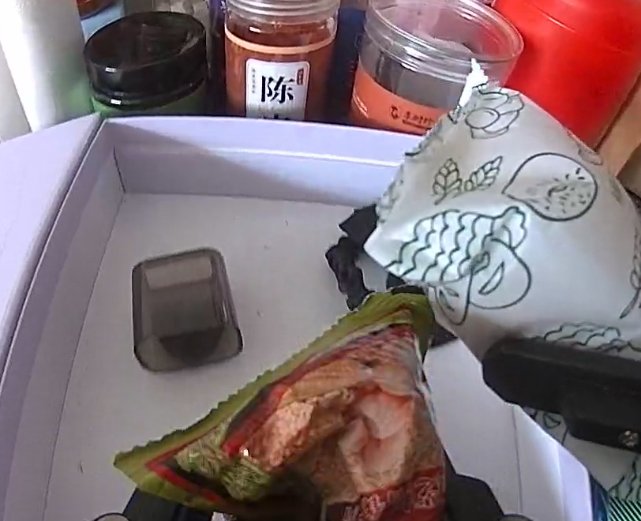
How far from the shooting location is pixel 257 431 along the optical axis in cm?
7.7

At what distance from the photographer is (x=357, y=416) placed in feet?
0.266

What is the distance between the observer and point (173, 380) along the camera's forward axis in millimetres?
216

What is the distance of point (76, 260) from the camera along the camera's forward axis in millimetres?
217

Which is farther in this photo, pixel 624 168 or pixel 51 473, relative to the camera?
pixel 624 168

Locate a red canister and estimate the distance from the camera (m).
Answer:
[575, 31], 0.217 m

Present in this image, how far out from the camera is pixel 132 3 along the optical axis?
1.029 feet

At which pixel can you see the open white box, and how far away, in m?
(69, 394), 0.204 m

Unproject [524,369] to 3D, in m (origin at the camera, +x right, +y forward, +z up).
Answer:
(0.046, 0.100, -0.024)

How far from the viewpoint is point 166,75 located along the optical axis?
9.62 inches

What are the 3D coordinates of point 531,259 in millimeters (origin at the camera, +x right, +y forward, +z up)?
(42, 90, 1)

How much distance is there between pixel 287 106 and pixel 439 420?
7.20 inches

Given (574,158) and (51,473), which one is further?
(51,473)

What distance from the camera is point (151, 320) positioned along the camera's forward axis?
195mm

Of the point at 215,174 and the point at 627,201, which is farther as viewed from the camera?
the point at 215,174

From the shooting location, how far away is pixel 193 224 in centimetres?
26.9

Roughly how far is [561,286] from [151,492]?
0.087 m

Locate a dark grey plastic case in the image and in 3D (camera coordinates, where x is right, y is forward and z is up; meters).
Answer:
(184, 311), at (-0.058, 0.200, -0.021)

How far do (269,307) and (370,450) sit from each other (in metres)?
0.170

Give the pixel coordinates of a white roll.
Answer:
[38, 31]

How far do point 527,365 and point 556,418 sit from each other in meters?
0.017
